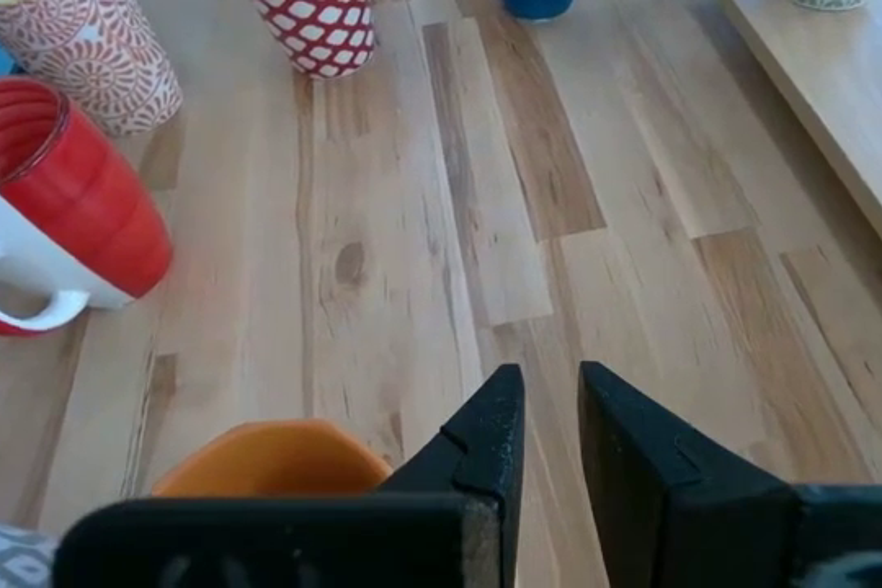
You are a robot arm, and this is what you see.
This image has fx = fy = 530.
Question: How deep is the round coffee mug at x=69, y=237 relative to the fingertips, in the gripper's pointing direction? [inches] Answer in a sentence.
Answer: The round coffee mug at x=69, y=237 is 5.8 inches ahead.

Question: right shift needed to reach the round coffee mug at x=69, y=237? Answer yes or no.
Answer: no

